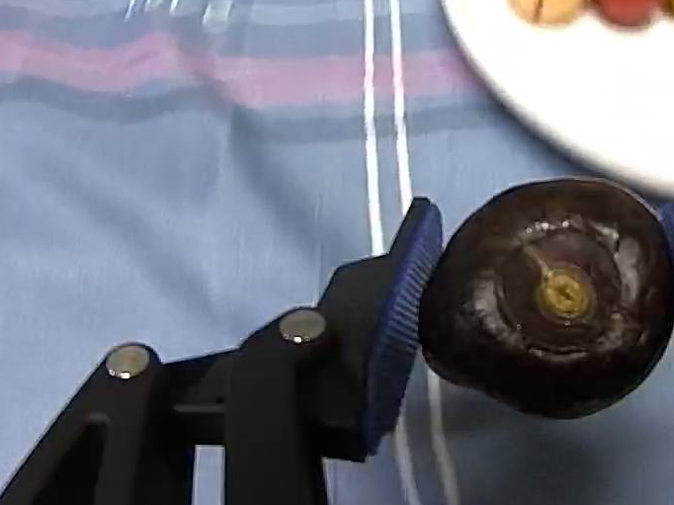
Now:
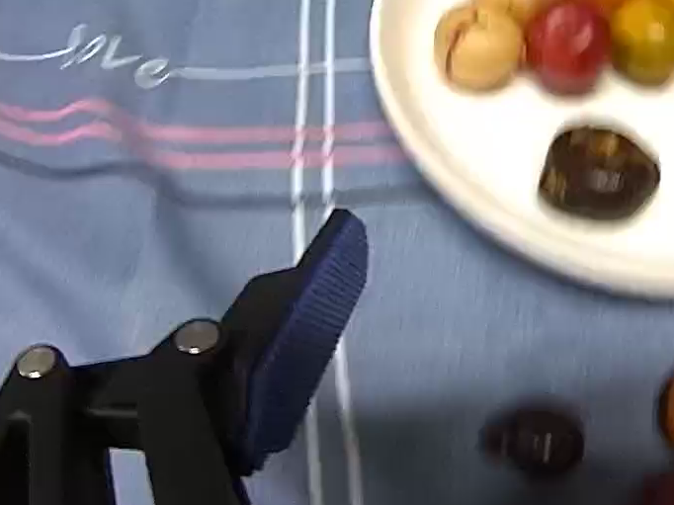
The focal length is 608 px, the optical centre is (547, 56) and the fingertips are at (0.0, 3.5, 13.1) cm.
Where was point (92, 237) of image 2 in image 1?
[164, 169]
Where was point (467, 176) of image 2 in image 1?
[537, 99]
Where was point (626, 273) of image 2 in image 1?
out of view
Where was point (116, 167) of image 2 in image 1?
[186, 102]
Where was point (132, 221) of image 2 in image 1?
[206, 152]
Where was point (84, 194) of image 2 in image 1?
[154, 130]
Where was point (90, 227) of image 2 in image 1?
[162, 160]
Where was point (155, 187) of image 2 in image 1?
[228, 118]
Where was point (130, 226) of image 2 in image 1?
[204, 157]
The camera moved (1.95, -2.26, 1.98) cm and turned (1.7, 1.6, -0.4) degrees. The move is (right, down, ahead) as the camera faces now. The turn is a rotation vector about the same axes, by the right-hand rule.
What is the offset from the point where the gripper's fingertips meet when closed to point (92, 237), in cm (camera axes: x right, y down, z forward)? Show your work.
In image 1: (164, 169)
Lens distortion: too large to triangulate
Depth ≈ 18.3 cm
Right of the camera ≈ -18.0 cm
Down from the camera ≈ 7.2 cm
Offset = (right, down, depth) − fingertips = (-18.0, 7.2, 18.3) − (0.0, 3.5, 13.1) = (-18.0, 3.7, 5.2) cm
Would closing now pinch that exact spot? no
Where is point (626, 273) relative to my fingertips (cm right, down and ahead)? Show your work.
In image 1: out of view, so can't triangulate
Depth ≈ 19.9 cm
Right of the camera ≈ 2.7 cm
Down from the camera ≈ 7.5 cm
Offset = (right, down, depth) − fingertips = (2.7, 7.5, 19.9) − (0.0, 3.5, 13.1) = (2.7, 4.0, 6.8) cm
Would closing now pinch that exact spot? no
